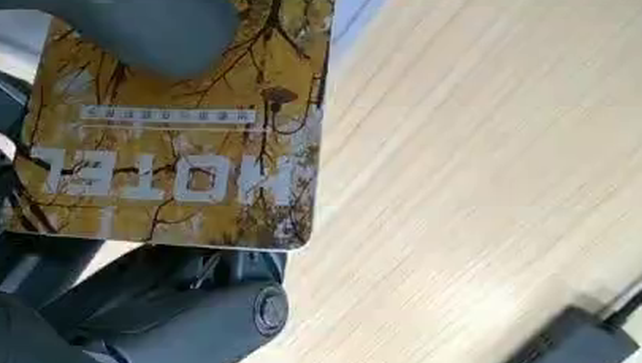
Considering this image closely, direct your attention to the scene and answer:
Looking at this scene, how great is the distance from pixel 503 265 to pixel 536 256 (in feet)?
0.054

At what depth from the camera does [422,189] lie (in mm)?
280

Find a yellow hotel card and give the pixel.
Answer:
[216,92]

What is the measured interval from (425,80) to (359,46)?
32 mm

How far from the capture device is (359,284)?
0.990 ft

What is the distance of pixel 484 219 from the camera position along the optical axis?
0.303 meters

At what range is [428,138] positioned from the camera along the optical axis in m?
0.265

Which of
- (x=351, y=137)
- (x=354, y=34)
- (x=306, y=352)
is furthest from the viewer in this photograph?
(x=306, y=352)

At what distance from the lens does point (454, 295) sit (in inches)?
12.89

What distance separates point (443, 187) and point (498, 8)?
0.248 feet

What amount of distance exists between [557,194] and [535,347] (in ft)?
0.324

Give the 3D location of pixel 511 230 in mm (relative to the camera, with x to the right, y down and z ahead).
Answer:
(81, 21, 313)

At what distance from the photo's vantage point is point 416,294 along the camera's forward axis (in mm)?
319

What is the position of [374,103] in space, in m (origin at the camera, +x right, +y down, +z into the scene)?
(0.018, -0.027, 0.246)

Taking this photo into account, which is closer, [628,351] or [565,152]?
[565,152]

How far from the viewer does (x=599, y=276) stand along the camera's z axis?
0.356 m

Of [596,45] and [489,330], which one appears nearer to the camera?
[596,45]

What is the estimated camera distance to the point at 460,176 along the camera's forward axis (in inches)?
11.13
